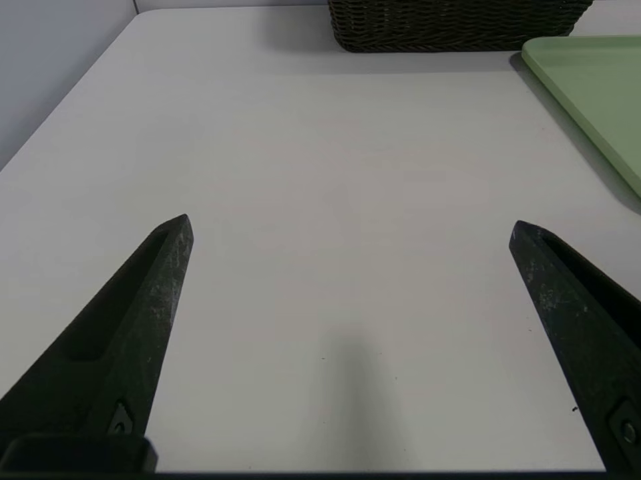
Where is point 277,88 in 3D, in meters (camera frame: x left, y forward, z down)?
(0.039, 0.386, -0.136)

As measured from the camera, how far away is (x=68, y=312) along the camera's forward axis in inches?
8.46

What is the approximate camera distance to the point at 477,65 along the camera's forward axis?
413mm

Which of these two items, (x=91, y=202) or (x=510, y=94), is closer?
(x=91, y=202)

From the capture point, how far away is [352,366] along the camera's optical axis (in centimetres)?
19.1

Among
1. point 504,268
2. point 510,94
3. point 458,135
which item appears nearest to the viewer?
point 504,268

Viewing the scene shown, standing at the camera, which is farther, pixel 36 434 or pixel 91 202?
pixel 91 202

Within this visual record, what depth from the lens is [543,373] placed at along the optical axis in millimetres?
187

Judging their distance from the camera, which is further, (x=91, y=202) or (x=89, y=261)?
(x=91, y=202)

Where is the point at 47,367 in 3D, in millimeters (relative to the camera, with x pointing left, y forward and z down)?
(46, 71, 21)

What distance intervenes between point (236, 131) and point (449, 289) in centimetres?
20.6

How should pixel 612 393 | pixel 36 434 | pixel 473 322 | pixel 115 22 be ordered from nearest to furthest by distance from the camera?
pixel 36 434 → pixel 612 393 → pixel 473 322 → pixel 115 22

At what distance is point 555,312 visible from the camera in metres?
0.10

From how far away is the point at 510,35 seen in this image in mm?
425

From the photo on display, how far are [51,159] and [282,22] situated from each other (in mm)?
321

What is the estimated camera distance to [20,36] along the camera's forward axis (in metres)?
0.35

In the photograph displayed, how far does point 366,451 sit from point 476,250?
0.13m

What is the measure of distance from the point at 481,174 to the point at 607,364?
0.738 ft

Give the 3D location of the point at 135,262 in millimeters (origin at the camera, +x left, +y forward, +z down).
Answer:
(43, 99, 5)

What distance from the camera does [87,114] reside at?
0.36 metres

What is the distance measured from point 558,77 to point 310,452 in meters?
0.39

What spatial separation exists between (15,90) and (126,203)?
0.554 ft

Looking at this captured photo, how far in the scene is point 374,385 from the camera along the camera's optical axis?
0.18m
